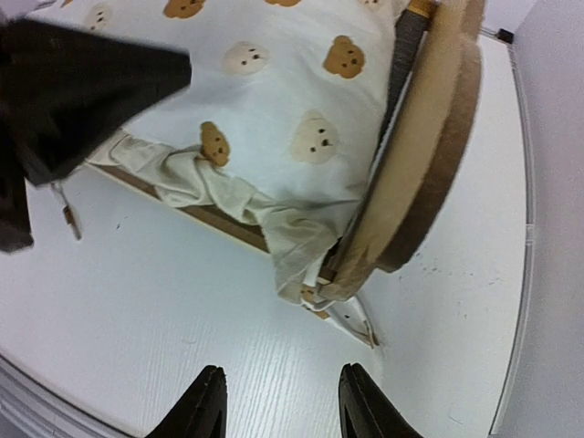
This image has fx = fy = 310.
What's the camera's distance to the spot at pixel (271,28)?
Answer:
Its depth is about 219 mm.
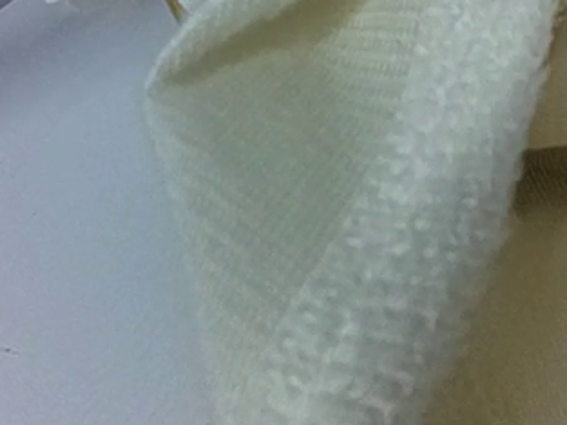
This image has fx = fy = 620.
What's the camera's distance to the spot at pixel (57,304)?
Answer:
Its depth is about 240 mm.
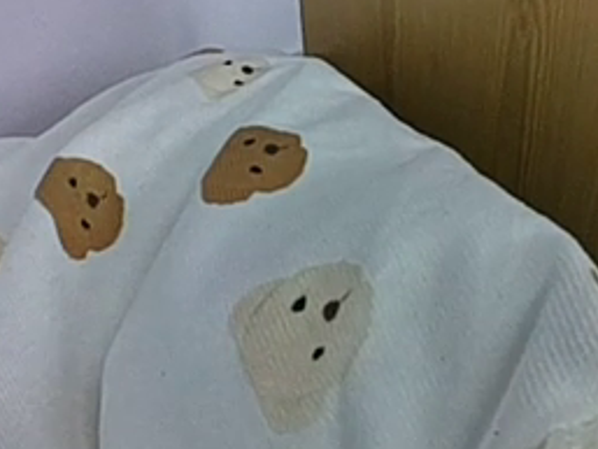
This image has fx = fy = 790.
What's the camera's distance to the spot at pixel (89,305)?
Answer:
Its depth is about 281 mm.
